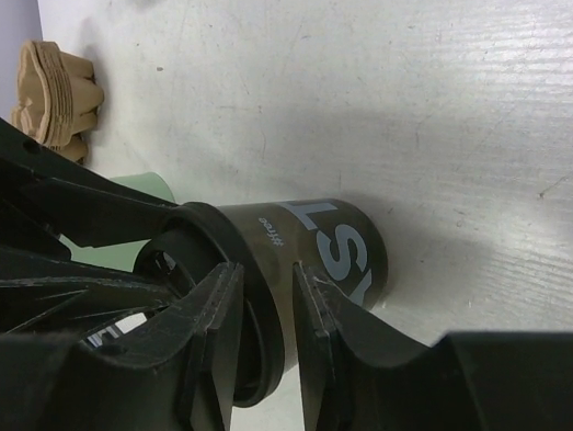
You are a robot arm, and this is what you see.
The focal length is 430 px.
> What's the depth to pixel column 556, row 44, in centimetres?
15.4 centimetres or so.
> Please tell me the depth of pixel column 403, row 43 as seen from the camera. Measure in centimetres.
Approximately 19.8 centimetres.
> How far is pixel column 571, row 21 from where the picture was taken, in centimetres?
Its depth is about 14.9 centimetres.
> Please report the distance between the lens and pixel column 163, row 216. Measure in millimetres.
The camera is 203 millimetres from pixel column 163, row 216.
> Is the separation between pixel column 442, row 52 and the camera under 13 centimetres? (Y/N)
N
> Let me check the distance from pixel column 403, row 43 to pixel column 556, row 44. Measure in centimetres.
approx 6.3 centimetres
